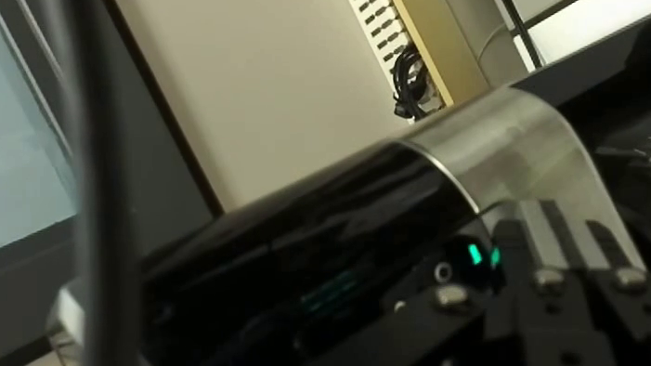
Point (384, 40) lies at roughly 65 cm from the camera.
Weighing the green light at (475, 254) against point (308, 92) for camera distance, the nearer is the green light at (475, 254).
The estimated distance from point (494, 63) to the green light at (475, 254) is 52 cm.
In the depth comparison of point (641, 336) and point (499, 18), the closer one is point (641, 336).
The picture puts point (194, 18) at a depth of 59 cm.
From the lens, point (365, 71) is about 67 cm away.
